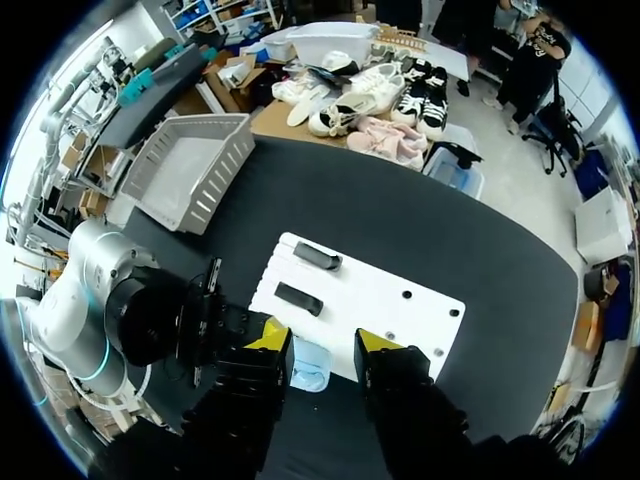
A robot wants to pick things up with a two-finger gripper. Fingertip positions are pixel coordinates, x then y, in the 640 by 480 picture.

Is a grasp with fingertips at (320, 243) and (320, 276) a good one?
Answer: Yes

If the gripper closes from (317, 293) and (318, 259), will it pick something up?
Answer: No

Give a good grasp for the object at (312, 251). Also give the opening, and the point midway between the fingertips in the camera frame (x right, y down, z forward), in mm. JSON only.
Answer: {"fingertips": [[312, 273], [325, 245]], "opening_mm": 42, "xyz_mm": [-7, 12, 291]}

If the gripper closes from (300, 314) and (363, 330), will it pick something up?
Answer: No

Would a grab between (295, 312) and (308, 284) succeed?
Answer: Yes

